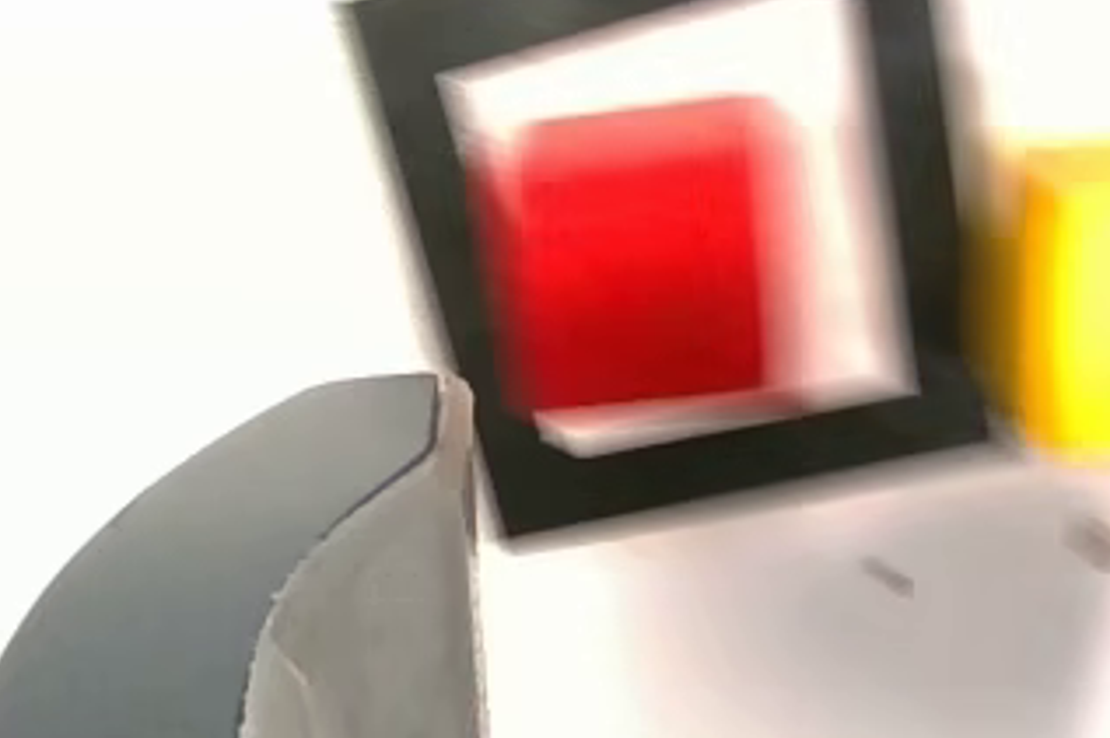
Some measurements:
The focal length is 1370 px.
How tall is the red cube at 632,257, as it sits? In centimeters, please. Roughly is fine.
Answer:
Approx. 4 centimeters.
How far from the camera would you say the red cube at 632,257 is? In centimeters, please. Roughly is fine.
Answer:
Approx. 20 centimeters.
